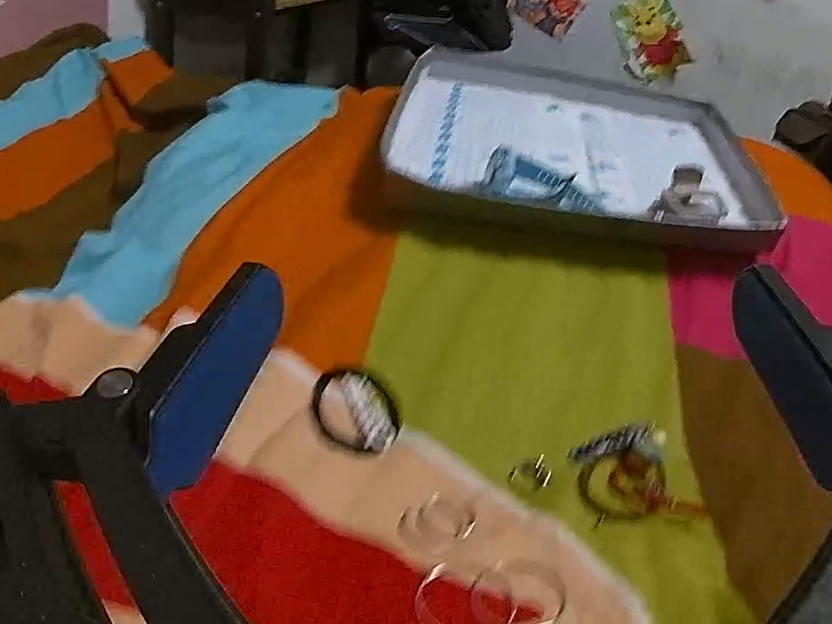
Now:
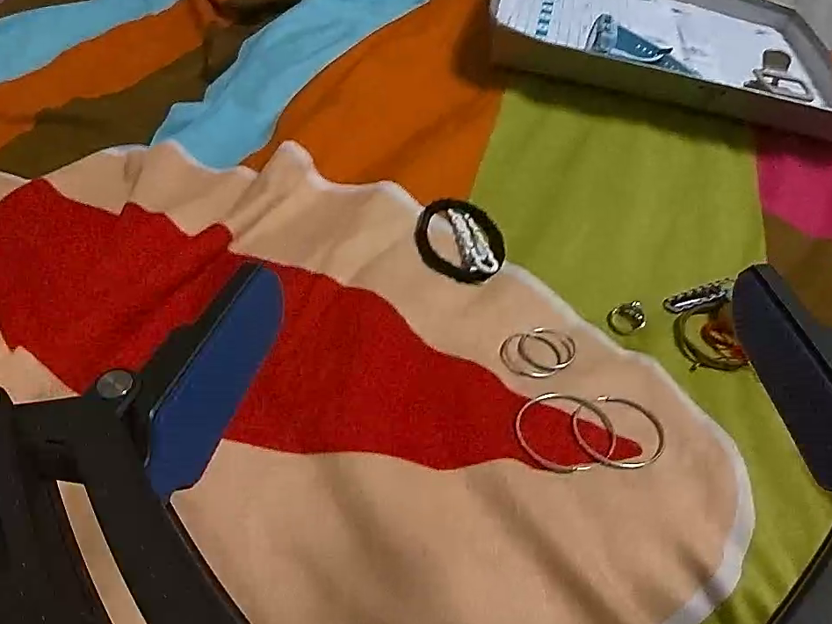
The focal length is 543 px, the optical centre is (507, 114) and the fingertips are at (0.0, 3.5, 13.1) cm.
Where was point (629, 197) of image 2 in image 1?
[531, 344]
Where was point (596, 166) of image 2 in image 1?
[497, 314]
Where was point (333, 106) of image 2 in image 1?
[229, 256]
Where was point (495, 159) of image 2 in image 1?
[391, 315]
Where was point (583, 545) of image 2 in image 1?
out of view
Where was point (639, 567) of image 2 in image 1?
out of view
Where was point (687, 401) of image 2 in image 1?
[590, 560]
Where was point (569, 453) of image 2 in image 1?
[470, 622]
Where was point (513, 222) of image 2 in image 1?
[410, 385]
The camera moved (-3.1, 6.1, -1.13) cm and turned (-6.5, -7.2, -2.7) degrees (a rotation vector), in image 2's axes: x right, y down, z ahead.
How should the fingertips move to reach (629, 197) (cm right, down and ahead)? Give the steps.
Match in image 1: (531, 344)
Lens distortion: too large to triangulate
Estimated depth ≈ 37.1 cm
Right of the camera ≈ 8.5 cm
Down from the camera ≈ 5.8 cm
Offset = (right, down, depth) - fingertips = (8.5, 5.8, 37.1) - (0.0, 3.5, 13.1) = (8.5, 2.3, 24.0) cm
Is that point where the fingertips would close? no
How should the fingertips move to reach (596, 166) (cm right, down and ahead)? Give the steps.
Match in image 1: (497, 314)
Lens distortion: too large to triangulate
Estimated depth ≈ 38.7 cm
Right of the camera = (x - centre x) · depth / focal length = (596 - 507) · 38.7 / 543 = 6.3 cm
Down from the camera = (y - centre y) · depth / focal length = (166 - 114) · 38.7 / 543 = 3.7 cm
Offset = (right, down, depth) - fingertips = (6.3, 3.7, 38.7) - (0.0, 3.5, 13.1) = (6.3, 0.2, 25.6) cm
Is that point where the fingertips would close? no
